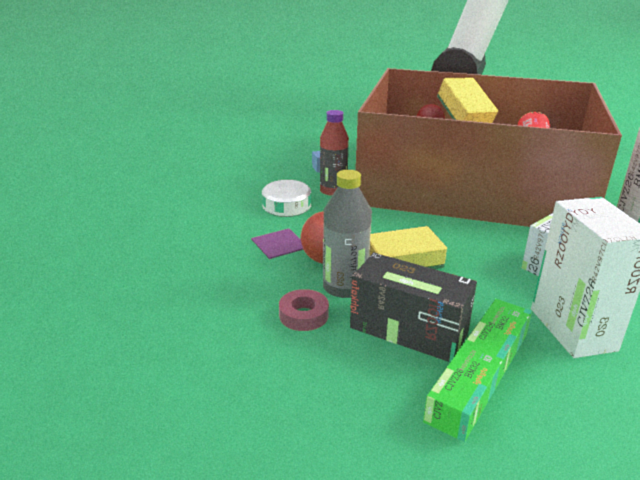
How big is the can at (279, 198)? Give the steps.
True size ≈ 8.2 cm
Edge pixels: (262, 198), (310, 198)
Apparent size = 310 − 262 = 48 px
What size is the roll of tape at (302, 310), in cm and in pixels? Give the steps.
True size ≈ 6.2 cm
Edge pixels: (279, 310), (328, 310)
Apparent size = 328 − 279 = 49 px
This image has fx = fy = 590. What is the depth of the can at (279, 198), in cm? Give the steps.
Depth = focal length × true size ÷ apparent size = 590 × 8.2 ÷ 48 = 100.8 cm
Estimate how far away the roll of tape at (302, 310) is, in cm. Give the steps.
Depth = focal length × true size ÷ apparent size = 590 × 6.2 ÷ 49 = 74.7 cm
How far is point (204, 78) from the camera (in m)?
1.770
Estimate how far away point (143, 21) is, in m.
2.581
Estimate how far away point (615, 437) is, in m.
0.594
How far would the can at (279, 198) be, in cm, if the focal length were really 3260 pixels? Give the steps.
Depth = focal length × true size ÷ apparent size = 3260 × 8.2 ÷ 48 = 556.9 cm
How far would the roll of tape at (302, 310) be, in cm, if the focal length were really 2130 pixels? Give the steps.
Depth = focal length × true size ÷ apparent size = 2130 × 6.2 ÷ 49 = 269.5 cm
